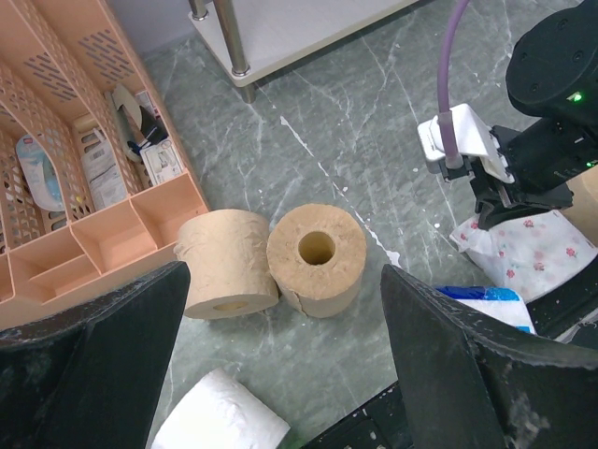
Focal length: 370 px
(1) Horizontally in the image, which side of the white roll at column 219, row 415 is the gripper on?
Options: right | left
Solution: right
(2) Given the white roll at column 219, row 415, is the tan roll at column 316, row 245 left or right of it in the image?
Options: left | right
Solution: right
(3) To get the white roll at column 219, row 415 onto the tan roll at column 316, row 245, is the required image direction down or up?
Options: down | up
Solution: up
